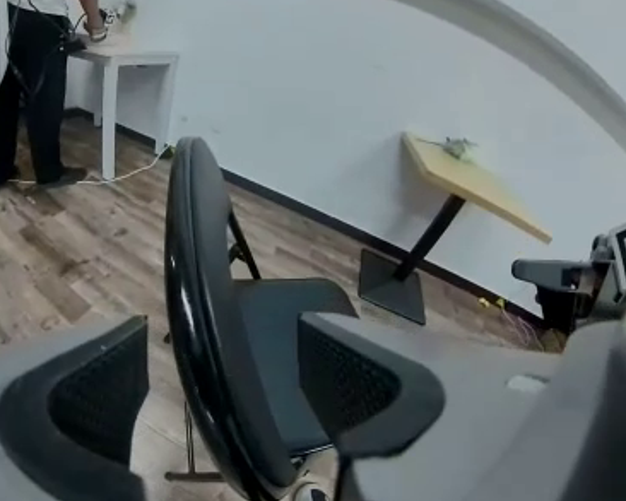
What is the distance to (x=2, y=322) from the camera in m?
0.480

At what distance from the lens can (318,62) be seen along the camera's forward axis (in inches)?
45.88

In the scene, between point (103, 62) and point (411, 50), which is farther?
point (411, 50)

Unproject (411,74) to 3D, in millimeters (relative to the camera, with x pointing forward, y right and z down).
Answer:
(1154, 557, -837)

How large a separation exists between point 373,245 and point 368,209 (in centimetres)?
25.0

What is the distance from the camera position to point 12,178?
767 millimetres

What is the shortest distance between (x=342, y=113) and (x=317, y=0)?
24.33 inches

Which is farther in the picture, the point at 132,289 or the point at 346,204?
the point at 346,204

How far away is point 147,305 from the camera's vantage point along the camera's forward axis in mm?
857

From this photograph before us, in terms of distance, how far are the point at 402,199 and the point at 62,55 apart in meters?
1.938

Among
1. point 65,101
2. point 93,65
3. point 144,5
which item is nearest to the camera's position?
point 144,5

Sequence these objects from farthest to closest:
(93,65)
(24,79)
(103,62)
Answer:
(93,65)
(103,62)
(24,79)

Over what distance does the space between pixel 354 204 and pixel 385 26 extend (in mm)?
997

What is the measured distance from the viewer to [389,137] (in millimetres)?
1362

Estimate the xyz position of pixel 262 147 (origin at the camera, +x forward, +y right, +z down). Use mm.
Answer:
(1497, -289, -632)

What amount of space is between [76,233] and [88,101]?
155.1 centimetres

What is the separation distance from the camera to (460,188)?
868 millimetres

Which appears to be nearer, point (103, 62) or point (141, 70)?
point (103, 62)

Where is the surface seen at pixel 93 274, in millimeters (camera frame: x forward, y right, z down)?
(797, -850, 144)

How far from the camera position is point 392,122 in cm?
131.2

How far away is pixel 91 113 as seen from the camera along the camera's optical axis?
1.448 metres

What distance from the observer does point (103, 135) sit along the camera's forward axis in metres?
0.971

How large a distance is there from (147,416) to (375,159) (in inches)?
60.48
